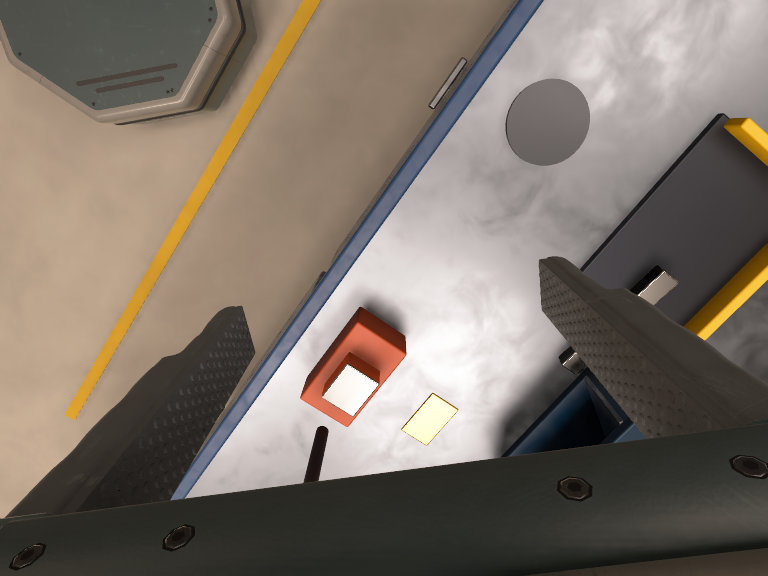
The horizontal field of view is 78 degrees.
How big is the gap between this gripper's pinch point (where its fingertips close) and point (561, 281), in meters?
0.072

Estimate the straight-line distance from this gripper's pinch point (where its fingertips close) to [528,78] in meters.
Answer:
0.472

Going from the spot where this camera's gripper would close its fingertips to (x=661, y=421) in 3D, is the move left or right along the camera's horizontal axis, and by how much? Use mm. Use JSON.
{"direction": "right", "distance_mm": 63}

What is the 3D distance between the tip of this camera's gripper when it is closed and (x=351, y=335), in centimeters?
40.7

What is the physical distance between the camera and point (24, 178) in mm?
1451

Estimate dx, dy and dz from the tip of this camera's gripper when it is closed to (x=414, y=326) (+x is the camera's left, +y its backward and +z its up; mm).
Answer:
(-40, -461, -46)

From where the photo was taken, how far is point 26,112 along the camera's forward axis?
4.561 feet

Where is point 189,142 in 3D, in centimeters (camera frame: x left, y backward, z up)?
(58.1, -141.1, 43.4)

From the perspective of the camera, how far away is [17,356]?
1647 millimetres

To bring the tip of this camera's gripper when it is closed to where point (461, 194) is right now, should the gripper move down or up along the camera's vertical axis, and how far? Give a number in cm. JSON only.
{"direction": "up", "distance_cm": 12.9}

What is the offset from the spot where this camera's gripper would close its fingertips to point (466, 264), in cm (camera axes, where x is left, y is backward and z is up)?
(-10.8, -43.1, 4.0)

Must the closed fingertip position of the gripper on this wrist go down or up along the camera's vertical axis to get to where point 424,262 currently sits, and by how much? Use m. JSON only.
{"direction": "up", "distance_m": 0.043}

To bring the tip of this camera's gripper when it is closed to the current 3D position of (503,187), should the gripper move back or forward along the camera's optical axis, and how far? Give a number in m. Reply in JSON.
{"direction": "forward", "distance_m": 0.398}

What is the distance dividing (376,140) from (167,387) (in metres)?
1.343

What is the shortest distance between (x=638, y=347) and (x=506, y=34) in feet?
1.697

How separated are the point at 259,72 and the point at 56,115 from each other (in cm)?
62.0

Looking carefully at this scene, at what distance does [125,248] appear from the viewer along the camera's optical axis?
1.518m

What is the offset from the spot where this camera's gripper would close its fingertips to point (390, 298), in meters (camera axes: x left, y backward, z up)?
(-0.006, -0.448, -0.006)

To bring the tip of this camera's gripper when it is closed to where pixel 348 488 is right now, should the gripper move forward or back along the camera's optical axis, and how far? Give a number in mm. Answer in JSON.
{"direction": "back", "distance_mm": 134}

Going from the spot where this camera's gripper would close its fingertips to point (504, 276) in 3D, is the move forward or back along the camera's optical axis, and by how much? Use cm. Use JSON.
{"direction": "forward", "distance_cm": 43.6}
